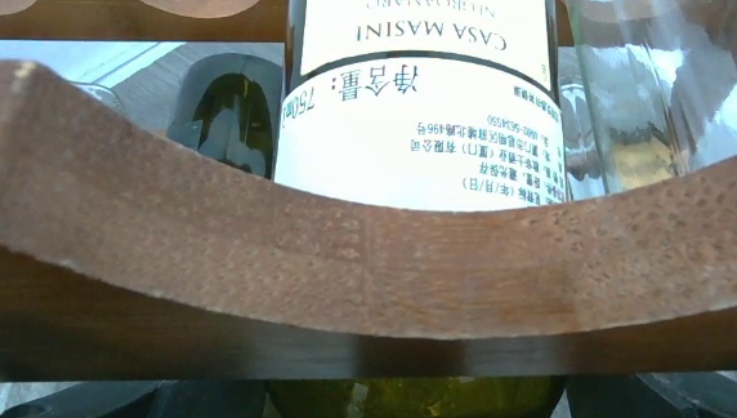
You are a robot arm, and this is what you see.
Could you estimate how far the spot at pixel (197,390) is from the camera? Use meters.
The z-distance from the camera to the spot at pixel (197,390) is 0.098 metres.

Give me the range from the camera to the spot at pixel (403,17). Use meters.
The spot at pixel (403,17) appears at a camera distance of 0.115 metres.

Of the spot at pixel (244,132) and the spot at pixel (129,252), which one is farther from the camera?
From the camera's viewpoint, the farther of the spot at pixel (129,252) and the spot at pixel (244,132) is the spot at pixel (244,132).

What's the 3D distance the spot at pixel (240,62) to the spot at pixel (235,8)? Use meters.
A straight line from the spot at pixel (240,62) to the spot at pixel (235,8) would be 0.043 metres long.

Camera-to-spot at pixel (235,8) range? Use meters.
The estimated depth of the spot at pixel (235,8) from the camera is 0.266 metres.

